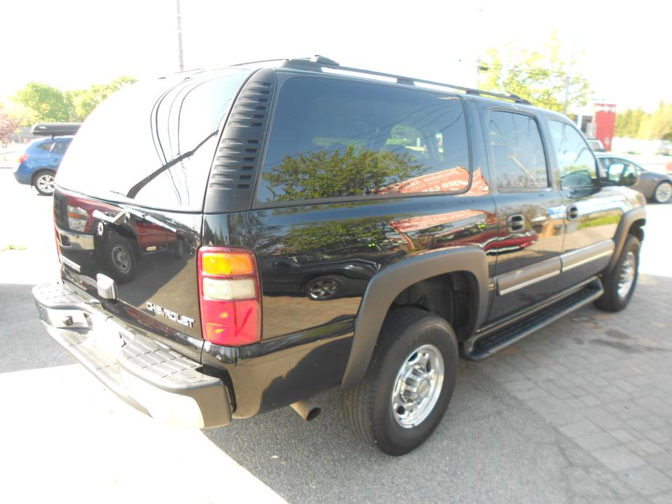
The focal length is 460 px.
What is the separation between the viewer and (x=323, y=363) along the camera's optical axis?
203cm

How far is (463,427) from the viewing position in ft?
9.16

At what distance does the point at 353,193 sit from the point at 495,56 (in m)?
34.9

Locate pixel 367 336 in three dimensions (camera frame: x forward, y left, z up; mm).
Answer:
(2148, -145, -393)

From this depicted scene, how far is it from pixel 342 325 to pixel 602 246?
10.4ft

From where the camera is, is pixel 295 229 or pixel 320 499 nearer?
pixel 295 229

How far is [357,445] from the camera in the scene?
8.56ft

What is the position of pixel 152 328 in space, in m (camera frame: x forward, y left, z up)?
(2.08, 0.82, -0.34)

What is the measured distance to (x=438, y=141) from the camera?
257cm

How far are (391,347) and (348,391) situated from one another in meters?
0.31

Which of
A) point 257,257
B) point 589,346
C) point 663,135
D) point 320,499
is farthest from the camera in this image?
point 663,135

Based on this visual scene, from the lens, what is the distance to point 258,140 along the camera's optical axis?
5.96 ft

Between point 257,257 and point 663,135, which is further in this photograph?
point 663,135

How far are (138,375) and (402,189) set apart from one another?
1.46 m

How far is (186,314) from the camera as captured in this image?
1882 mm

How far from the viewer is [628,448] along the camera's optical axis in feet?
8.66

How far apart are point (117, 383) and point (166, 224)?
2.68 ft

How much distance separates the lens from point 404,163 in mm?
2363

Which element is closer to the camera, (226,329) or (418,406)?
(226,329)

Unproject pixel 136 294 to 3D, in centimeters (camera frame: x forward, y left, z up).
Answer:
(212, 91, -19)

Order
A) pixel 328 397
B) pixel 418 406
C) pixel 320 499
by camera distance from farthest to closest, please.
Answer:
1. pixel 328 397
2. pixel 418 406
3. pixel 320 499

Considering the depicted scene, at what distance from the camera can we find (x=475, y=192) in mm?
2721

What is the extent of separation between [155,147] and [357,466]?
1875 millimetres
